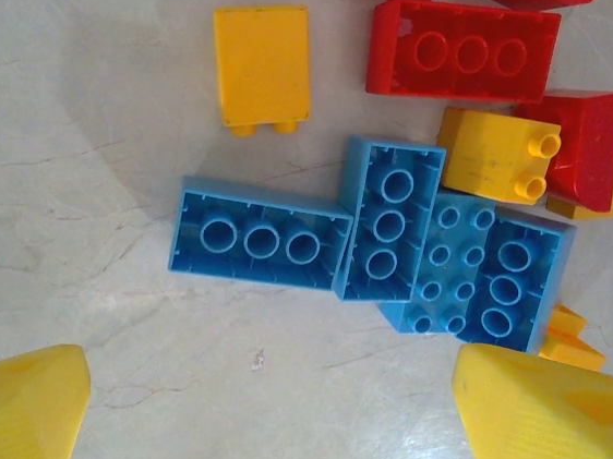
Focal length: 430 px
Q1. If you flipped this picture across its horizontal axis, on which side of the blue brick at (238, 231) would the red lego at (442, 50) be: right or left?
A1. Right

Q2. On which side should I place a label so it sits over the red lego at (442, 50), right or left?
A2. Right

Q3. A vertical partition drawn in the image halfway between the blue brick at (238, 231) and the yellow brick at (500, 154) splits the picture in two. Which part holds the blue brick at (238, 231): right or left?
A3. Left

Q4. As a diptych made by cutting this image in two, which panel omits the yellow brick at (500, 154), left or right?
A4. Left

